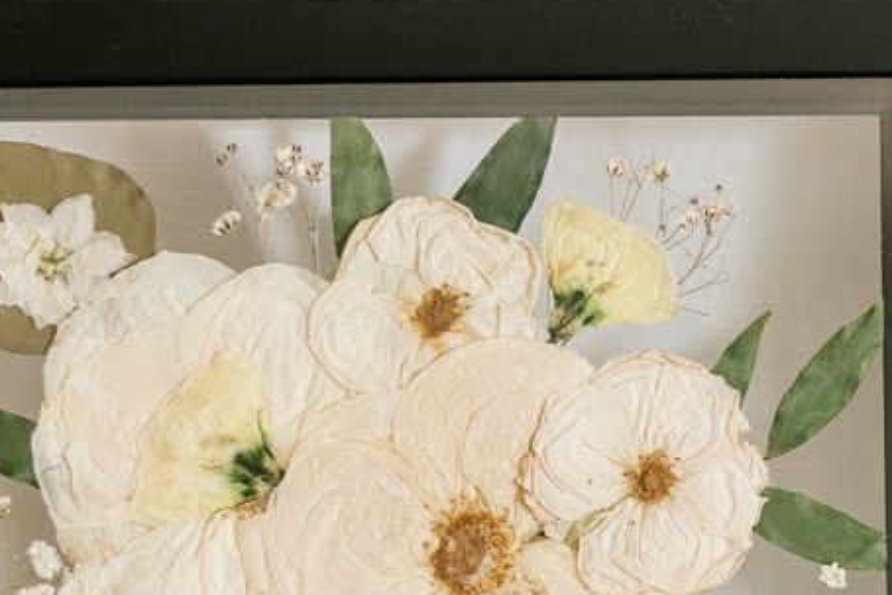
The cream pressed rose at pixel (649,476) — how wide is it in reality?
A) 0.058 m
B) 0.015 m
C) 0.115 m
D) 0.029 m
A)
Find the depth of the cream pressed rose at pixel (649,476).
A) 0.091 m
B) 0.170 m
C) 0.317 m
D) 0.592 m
D)
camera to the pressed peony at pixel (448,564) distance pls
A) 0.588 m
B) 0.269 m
A)
